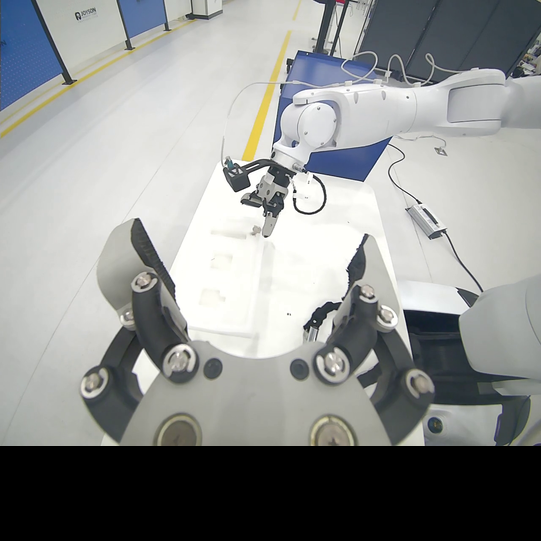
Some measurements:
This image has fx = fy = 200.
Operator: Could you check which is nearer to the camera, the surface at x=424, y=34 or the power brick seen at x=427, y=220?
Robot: The power brick seen at x=427, y=220.
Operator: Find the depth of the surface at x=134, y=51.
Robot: 316 cm.
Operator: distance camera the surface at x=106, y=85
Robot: 239 cm.
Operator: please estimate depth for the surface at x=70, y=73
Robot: 251 cm.
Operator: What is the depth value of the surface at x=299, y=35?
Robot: 420 cm.
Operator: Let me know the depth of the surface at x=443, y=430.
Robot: 51 cm.
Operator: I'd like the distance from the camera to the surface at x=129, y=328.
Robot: 8 cm.
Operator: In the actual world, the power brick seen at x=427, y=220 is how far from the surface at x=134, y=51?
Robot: 473 cm.
